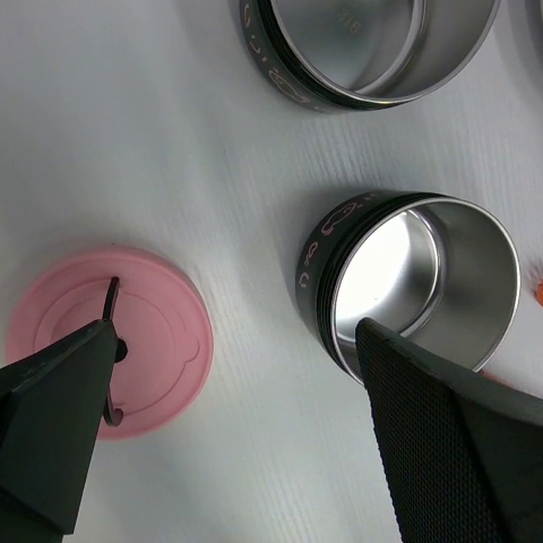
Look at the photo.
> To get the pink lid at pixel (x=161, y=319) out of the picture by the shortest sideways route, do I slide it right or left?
left
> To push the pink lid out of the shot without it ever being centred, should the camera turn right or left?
right
